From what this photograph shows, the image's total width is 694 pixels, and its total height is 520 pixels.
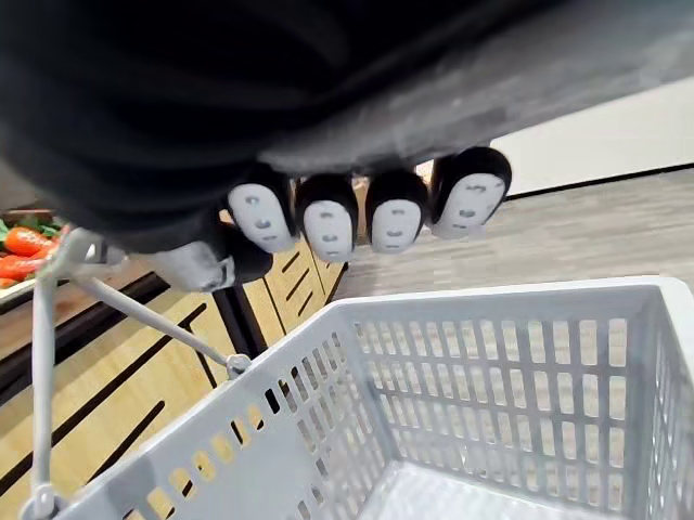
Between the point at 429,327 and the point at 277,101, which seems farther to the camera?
the point at 429,327

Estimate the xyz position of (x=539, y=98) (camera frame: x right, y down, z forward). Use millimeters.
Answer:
(31, -27, 51)

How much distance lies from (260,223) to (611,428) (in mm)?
287

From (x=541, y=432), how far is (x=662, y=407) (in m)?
0.137

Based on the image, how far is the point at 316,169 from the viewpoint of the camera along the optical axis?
0.073 meters

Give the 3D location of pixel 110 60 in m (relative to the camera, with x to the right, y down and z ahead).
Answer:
(-0.032, -0.030, 0.046)

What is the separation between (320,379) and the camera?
27.6cm

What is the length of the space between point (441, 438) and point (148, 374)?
539 mm

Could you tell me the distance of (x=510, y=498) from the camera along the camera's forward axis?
29.8 cm

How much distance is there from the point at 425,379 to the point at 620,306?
0.160m

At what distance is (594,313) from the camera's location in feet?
0.702

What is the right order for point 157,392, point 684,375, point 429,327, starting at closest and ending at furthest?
1. point 684,375
2. point 429,327
3. point 157,392

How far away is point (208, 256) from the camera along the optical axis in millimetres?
88

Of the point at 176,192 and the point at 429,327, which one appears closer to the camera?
the point at 176,192

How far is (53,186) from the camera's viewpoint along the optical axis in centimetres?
5.9

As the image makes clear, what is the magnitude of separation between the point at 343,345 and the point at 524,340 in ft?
0.510

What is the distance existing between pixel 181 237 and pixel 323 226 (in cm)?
3.4

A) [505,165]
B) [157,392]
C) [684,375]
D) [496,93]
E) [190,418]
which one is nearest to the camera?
[496,93]

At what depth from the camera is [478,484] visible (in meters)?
0.318

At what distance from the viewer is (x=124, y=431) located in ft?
1.770

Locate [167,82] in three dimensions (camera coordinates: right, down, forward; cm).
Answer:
(-2.7, -3.0, 5.1)

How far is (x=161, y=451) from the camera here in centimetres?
18.1

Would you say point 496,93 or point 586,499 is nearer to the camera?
point 496,93
